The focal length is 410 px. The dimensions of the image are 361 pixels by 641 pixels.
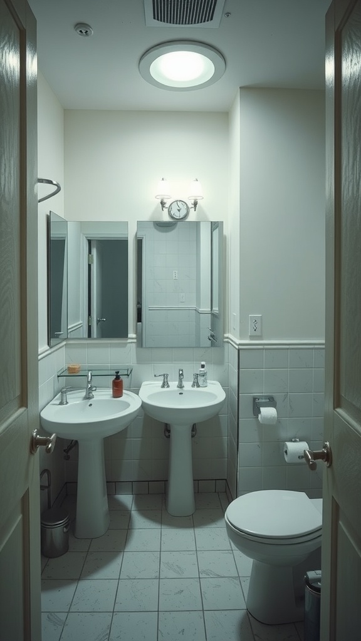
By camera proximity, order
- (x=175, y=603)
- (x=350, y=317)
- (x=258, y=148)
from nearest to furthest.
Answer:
(x=350, y=317), (x=175, y=603), (x=258, y=148)

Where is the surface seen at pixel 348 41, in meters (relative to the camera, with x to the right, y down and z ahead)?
(0.39, -0.64, 0.93)

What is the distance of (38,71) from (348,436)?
2.36 m

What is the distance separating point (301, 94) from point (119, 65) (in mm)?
1062

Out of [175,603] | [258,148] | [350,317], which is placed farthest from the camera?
[258,148]

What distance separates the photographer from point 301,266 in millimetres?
2416

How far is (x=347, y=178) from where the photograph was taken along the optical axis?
3.02ft

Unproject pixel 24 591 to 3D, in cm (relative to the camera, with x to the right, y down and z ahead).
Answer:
(-40, 69, 103)

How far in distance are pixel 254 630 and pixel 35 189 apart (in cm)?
185

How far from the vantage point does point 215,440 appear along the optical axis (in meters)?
2.80

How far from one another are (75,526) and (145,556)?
0.48m

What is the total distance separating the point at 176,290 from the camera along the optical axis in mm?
2738

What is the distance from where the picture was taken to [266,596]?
5.53 feet

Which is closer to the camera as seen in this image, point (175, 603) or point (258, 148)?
point (175, 603)

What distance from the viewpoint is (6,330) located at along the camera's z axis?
0.90 meters

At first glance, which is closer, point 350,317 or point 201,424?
point 350,317

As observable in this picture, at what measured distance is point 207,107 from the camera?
262cm

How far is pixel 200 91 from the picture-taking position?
7.82 ft

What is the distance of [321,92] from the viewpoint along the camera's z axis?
7.87 feet

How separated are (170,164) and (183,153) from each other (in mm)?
117

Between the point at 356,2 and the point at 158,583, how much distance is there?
7.44 ft

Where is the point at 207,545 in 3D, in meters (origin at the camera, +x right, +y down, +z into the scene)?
(0.15, 1.24, 2.23)

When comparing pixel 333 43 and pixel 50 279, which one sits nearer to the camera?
pixel 333 43
